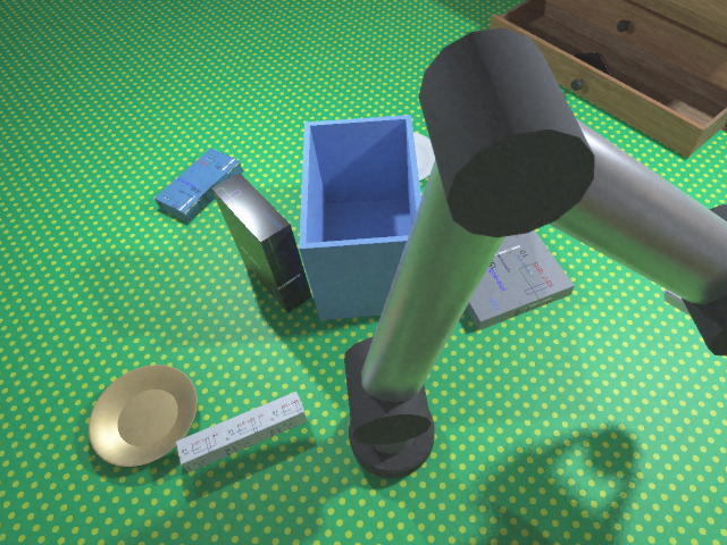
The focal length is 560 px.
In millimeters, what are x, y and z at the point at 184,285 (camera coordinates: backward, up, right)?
(-1142, -26, -352)

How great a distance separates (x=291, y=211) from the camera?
1232mm

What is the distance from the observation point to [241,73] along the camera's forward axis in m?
1.536

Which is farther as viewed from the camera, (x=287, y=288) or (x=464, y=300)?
(x=287, y=288)

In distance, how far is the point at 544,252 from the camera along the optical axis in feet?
3.512

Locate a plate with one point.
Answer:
(142, 416)

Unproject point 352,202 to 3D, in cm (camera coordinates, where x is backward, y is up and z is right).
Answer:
(-122.8, 15.2, -2.2)

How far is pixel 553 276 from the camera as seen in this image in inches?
40.82

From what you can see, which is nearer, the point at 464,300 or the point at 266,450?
the point at 464,300

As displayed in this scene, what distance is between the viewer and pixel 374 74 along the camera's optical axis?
1491 millimetres

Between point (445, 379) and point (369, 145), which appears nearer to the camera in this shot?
point (445, 379)

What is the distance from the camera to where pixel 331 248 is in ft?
2.915

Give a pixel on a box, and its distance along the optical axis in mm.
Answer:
(264, 241), 908 mm

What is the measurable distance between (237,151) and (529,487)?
972mm

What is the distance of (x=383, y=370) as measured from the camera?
662 mm

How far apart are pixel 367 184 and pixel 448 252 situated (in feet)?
2.410

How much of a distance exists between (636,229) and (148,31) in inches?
64.96

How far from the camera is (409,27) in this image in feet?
5.264

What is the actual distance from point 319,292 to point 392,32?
955mm
